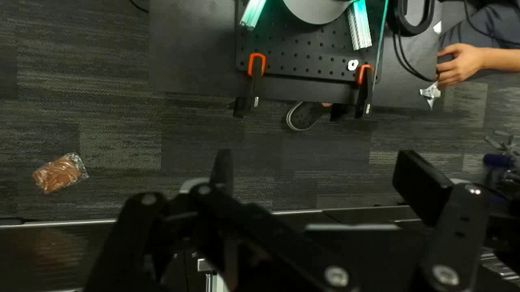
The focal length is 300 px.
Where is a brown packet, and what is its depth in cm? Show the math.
Location: (59, 174)
Opposite edges: (53, 160), (66, 186)
Size in the image = sqrt((66 - 53)^2 + (186 - 160)^2) = 29 px
Real size ≈ 11.4 cm
Distance = focal length * real size / size in the image = 300 * 11.4 / 29 = 117.9 cm
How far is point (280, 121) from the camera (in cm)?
145.1
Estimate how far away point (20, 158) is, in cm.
114.6
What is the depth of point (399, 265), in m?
0.080
